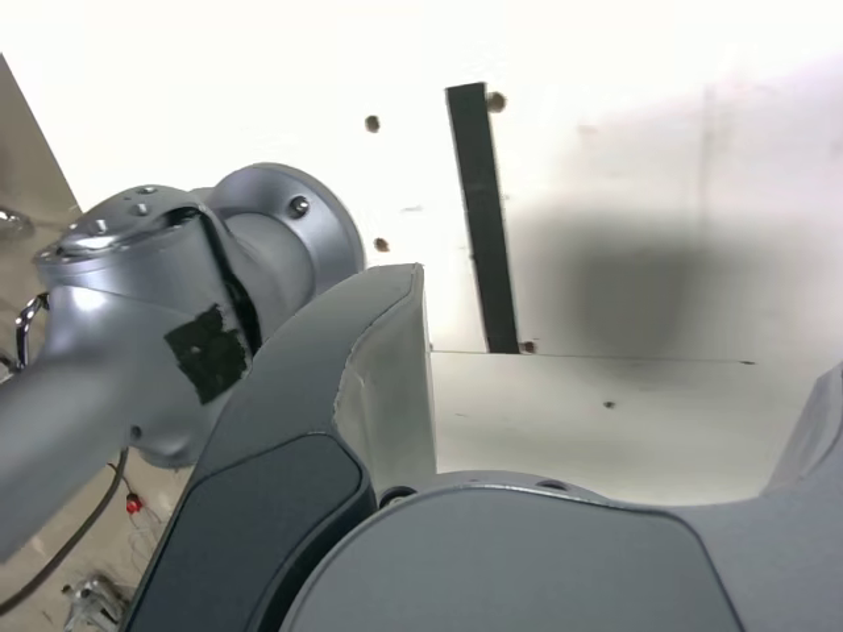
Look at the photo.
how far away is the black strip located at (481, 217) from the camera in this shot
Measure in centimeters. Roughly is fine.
The depth is 27 centimeters.
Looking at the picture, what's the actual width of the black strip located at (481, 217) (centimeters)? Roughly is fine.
About 2 centimeters across.
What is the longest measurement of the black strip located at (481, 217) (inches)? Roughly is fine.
Probably 6 inches.
